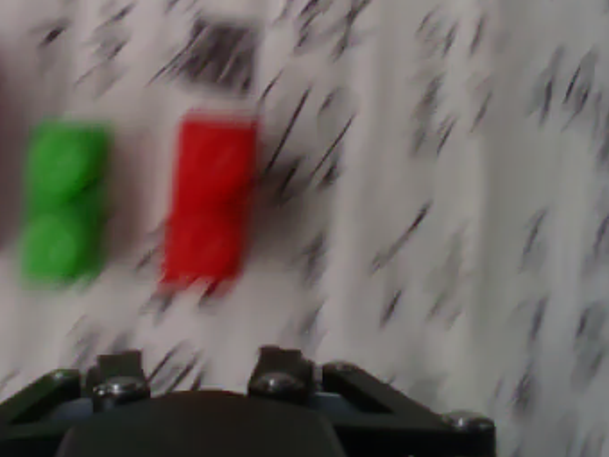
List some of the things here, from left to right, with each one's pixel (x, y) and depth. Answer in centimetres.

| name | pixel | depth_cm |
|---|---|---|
| green toy brick | [65, 172] | 31.0 |
| red toy brick | [214, 180] | 29.9 |

